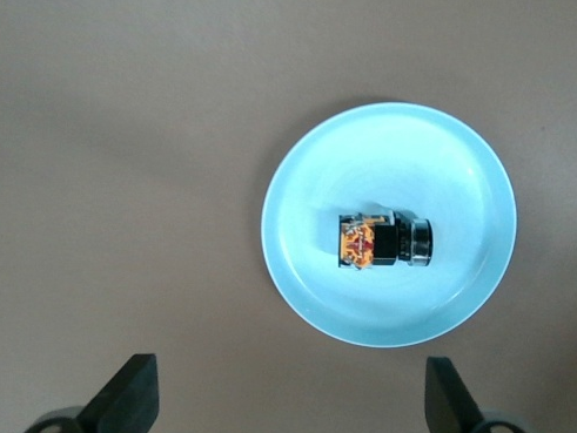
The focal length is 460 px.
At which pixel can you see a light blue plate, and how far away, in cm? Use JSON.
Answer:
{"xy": [303, 281], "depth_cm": 35.4}

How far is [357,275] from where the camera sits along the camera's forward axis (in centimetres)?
35.4

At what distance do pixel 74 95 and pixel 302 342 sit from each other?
0.26m

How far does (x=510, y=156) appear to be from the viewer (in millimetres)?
329

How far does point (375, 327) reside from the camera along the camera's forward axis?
0.36 m

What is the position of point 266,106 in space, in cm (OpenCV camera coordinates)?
(-1.6, -8.0, 33.0)

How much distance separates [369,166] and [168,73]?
0.521 ft

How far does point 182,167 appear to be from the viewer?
34.5 centimetres

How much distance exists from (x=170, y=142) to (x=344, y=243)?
0.15m

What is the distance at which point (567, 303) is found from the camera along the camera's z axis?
35.5 centimetres

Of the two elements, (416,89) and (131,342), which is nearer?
(416,89)

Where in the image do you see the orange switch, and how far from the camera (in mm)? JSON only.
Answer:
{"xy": [382, 242], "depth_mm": 316}

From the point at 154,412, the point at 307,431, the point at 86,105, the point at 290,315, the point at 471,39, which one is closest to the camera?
the point at 154,412

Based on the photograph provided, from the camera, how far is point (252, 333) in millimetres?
376

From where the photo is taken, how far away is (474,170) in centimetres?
32.5

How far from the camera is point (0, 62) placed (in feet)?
1.09

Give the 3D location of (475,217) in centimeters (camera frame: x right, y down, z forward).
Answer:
(14.2, 0.1, 33.6)

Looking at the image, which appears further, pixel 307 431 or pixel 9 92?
pixel 307 431

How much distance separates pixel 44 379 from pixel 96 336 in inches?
2.51
